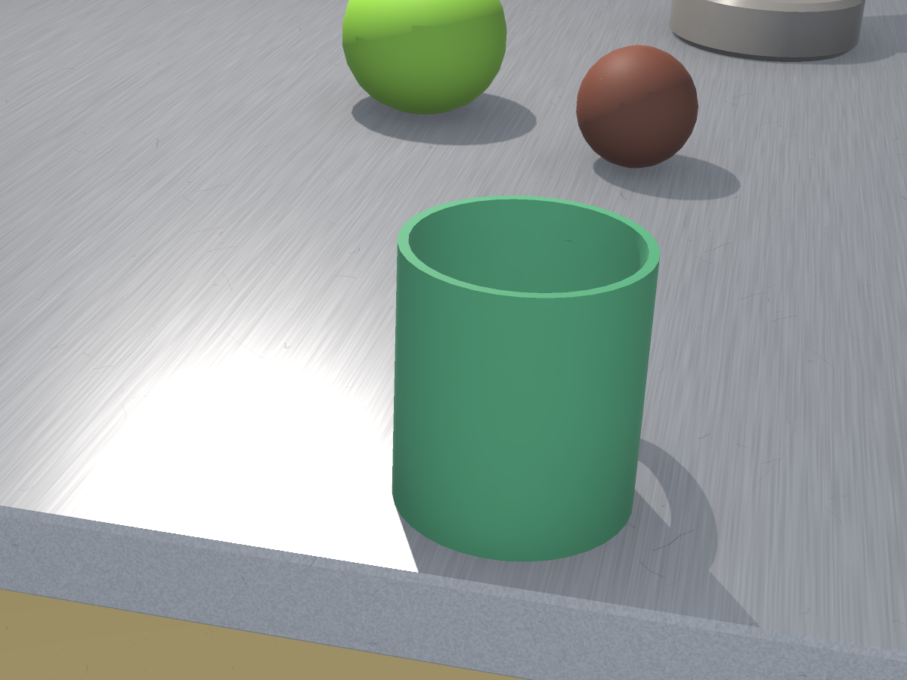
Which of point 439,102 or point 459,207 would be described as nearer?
point 459,207

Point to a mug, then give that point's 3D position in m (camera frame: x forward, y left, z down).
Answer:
(520,374), at (0.380, -0.017, 0.009)

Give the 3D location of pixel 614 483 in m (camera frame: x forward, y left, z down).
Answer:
(0.408, -0.045, 0.040)

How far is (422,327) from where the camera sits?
15.30 inches

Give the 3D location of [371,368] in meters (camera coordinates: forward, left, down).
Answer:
(0.505, 0.028, 0.010)

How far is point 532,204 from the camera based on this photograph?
1.416 feet

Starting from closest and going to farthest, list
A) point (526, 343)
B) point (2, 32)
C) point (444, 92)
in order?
point (526, 343) < point (444, 92) < point (2, 32)

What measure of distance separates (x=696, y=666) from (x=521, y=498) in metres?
0.064

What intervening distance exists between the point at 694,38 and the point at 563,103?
14.9 centimetres

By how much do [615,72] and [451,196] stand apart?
95 millimetres

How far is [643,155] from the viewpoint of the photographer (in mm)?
674

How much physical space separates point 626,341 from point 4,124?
439 mm

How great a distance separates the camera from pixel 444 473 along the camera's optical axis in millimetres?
400

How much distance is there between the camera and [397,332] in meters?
0.407

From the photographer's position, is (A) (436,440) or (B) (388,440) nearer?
(A) (436,440)

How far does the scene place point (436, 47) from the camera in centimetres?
71.1

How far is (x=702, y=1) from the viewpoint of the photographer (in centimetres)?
87.7

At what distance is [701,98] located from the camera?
80.2cm
